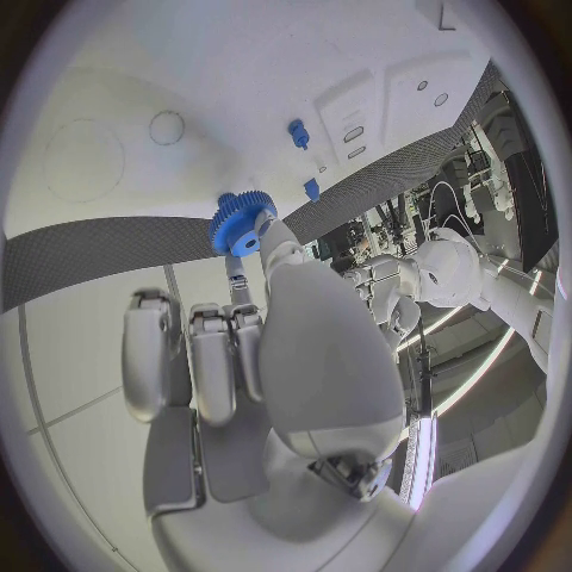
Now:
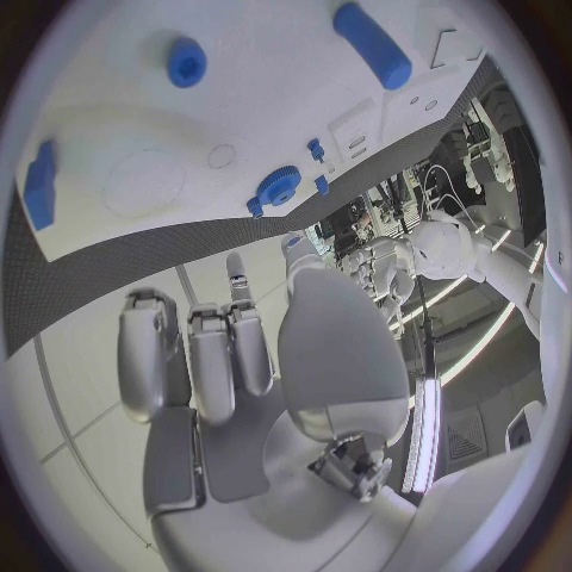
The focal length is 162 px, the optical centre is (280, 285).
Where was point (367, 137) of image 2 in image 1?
[366, 130]
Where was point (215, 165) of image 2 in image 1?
[161, 139]
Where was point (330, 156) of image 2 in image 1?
[320, 150]
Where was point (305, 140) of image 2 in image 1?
[284, 117]
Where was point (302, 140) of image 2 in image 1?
[279, 116]
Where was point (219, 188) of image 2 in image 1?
[175, 175]
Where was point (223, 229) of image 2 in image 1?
[196, 232]
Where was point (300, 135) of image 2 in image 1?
[277, 108]
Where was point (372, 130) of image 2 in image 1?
[372, 121]
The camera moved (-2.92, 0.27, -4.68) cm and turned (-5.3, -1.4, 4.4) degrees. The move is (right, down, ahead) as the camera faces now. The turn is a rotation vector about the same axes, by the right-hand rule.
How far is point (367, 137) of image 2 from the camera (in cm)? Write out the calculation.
In image 1: (366, 130)
Lens distortion: too large to triangulate
Depth by eye ≈ 16.6 cm
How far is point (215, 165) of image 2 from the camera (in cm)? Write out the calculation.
In image 1: (161, 139)
Lens distortion: too large to triangulate
Depth by eye ≈ 11.5 cm
